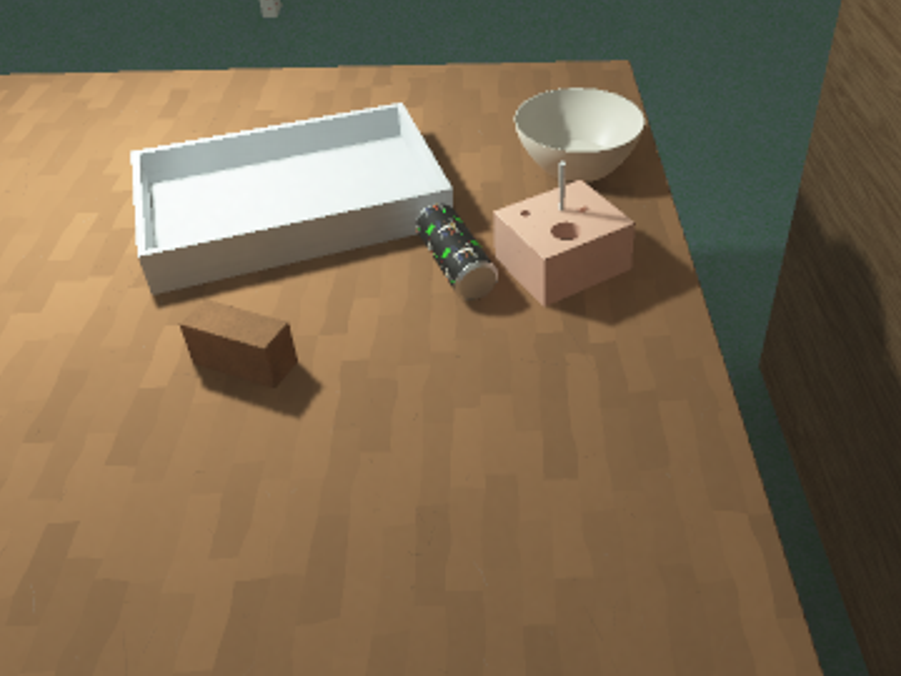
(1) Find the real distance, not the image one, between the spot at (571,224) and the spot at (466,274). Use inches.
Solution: 5.3
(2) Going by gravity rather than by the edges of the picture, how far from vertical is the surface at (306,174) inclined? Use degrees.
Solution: 90
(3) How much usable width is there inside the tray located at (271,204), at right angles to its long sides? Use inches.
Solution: 8.7
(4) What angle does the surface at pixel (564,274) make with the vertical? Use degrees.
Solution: 0
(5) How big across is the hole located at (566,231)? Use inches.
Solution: 1.4
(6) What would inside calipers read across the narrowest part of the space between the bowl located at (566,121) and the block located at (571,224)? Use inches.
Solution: 2.4
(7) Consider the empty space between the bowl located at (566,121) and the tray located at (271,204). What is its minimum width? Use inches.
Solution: 4.7
